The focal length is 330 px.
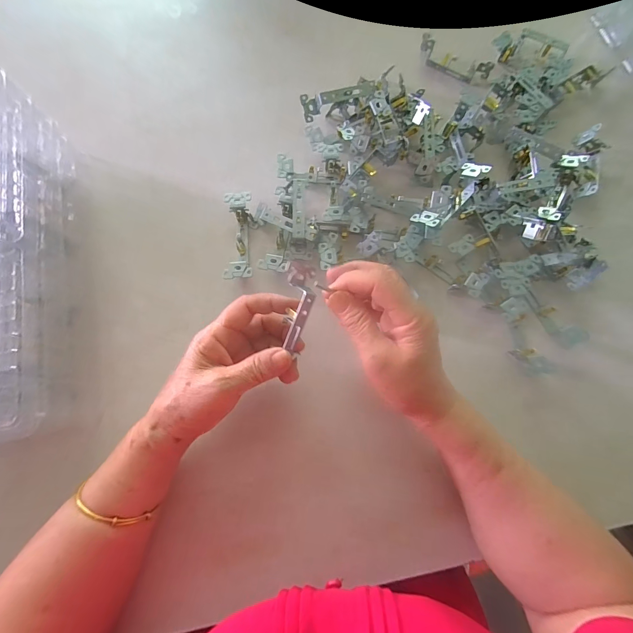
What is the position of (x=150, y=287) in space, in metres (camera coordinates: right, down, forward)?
(-0.193, -0.034, 0.382)

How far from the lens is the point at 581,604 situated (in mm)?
255

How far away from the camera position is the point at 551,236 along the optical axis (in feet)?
1.260

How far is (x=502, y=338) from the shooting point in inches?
14.58

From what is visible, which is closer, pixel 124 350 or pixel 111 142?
pixel 124 350

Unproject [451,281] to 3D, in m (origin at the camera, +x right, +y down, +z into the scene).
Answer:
(0.159, -0.041, 0.387)

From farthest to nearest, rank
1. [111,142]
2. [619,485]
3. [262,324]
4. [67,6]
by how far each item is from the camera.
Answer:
1. [67,6]
2. [111,142]
3. [619,485]
4. [262,324]

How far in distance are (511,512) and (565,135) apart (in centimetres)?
47.6

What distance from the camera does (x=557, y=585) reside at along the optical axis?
0.262 m

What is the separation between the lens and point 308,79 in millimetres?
448

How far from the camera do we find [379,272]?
26.0 centimetres

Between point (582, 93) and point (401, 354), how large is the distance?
506 mm

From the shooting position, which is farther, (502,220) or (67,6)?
(67,6)

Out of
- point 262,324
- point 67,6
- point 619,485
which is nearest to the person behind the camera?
point 262,324

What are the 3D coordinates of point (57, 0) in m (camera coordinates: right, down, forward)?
(-0.383, -0.468, 0.487)

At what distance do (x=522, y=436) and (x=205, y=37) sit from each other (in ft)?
2.177

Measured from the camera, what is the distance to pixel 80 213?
15.58 inches

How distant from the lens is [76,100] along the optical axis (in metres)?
0.448

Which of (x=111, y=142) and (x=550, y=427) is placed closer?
(x=550, y=427)

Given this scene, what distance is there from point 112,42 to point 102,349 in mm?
441

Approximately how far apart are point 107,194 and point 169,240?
0.094 m

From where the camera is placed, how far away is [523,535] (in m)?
0.269

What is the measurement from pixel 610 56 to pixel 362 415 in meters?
0.623
